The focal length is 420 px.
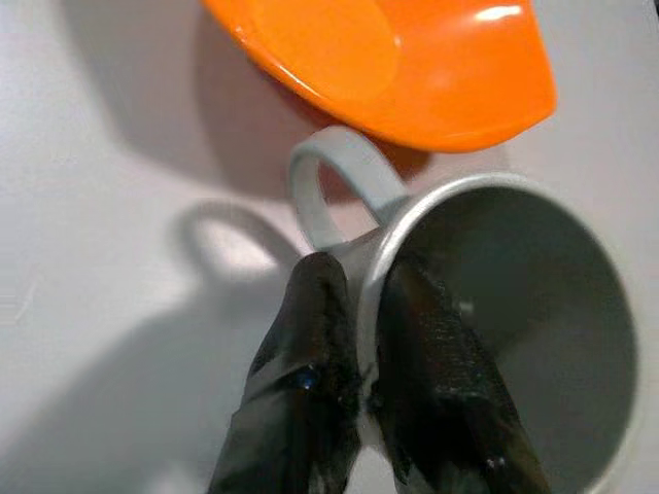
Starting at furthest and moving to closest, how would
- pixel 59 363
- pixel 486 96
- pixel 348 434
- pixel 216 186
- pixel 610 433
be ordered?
1. pixel 486 96
2. pixel 216 186
3. pixel 59 363
4. pixel 610 433
5. pixel 348 434

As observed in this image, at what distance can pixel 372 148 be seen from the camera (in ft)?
0.330

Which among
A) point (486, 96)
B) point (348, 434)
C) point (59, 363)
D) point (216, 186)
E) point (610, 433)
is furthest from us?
point (486, 96)

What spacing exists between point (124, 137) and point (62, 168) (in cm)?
2.3

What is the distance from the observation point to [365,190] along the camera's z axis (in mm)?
97

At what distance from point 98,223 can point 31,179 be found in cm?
2.4

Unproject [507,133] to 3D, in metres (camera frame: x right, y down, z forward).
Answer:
(0.085, -0.052, 0.198)

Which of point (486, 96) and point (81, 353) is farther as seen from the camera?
point (486, 96)

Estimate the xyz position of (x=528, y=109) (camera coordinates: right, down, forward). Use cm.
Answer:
(10.2, -6.8, 21.2)

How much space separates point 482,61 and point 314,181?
0.149m

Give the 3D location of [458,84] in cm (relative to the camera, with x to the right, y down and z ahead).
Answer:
(7.0, -8.5, 22.5)

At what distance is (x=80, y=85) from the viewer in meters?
0.149

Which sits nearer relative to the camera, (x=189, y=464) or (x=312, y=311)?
(x=312, y=311)

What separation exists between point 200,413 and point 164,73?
129 millimetres

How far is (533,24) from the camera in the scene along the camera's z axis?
9.31 inches

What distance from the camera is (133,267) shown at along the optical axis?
0.140 metres

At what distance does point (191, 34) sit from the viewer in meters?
0.176

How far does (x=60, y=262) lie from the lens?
130mm

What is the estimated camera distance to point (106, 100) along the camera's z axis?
15.2 cm

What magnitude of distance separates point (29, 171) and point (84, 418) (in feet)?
0.260

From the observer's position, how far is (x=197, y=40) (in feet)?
0.578

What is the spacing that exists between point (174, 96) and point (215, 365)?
10.5 centimetres
